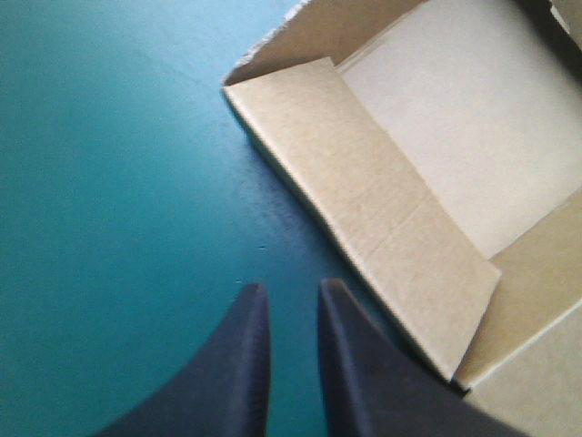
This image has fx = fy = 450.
**camera to the point at column 336, row 67 distance pls
Use cm. Digits only.**
32.2

**How far would I have to move to get from the point at column 279, row 67 to the point at column 86, row 194 in a straight line (cm)? Digits only.**
17.4

**Range to the point at column 23, row 242 (cm)? Digits only.**
32.7

**How far off is the point at column 86, row 194 from whoever took this picture (cm)? Digits only.**
32.7

**What's the camera depth reading for the point at column 25, row 143 (cm)? Digits only.**
33.0

